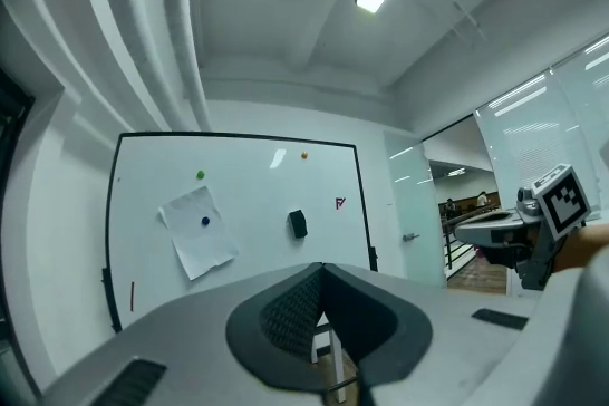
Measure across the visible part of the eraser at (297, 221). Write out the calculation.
Physical size ≈ 11.7 cm
Endpoints: (294, 211), (302, 237)
Size in the image = √((302 - 294)² + (237 - 211)²) = 27 px
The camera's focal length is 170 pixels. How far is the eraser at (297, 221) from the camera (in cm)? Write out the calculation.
Depth = focal length × physical size / size in the image = 170 × 11.7 / 27 = 73.7 cm
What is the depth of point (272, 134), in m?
1.550
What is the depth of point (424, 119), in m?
2.386
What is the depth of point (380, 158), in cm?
202.8
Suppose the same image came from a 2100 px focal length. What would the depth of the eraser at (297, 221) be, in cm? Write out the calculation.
Depth = focal length × physical size / size in the image = 2100 × 11.7 / 27 = 910.0 cm
